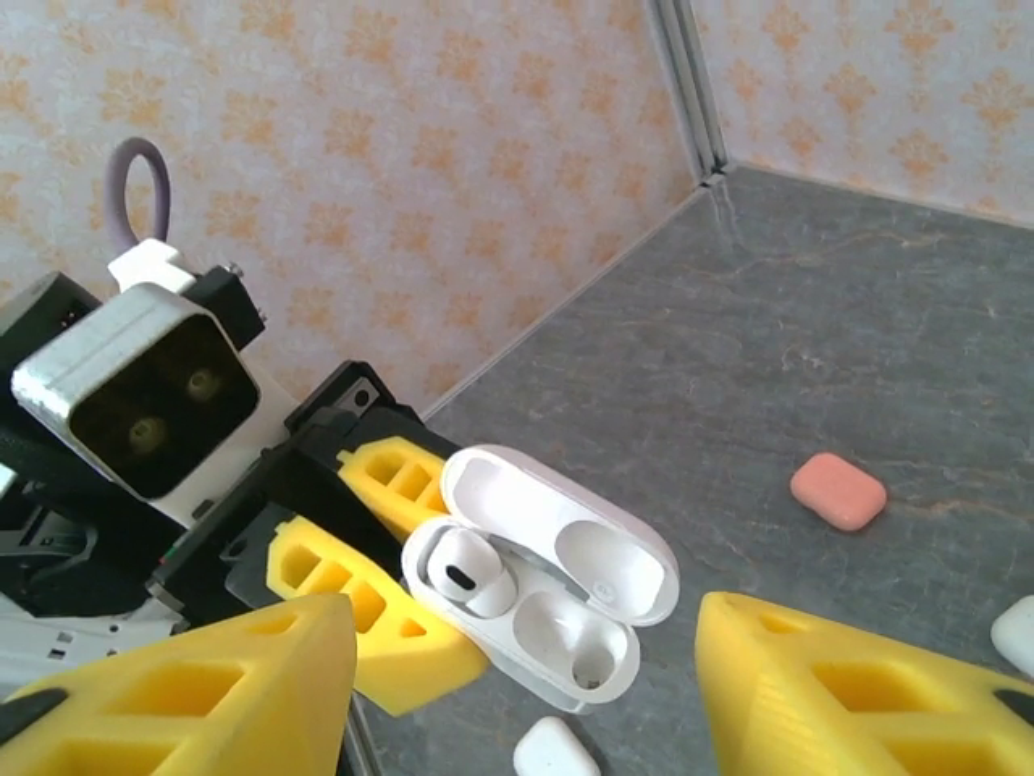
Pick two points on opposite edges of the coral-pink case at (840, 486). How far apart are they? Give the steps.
Physical size ≈ 4.6 cm
Opposite edges: (820, 518), (855, 465)
Apparent size = sqrt((855 - 820)^2 + (518 - 465)^2) = 64 px
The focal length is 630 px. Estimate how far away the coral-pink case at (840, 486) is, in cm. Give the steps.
Distance from the camera = focal length * physical size / apparent size = 630 * 4.6 / 64 = 45.3 cm
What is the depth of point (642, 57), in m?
0.774
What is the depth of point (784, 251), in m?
0.666
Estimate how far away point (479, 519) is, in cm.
15.0
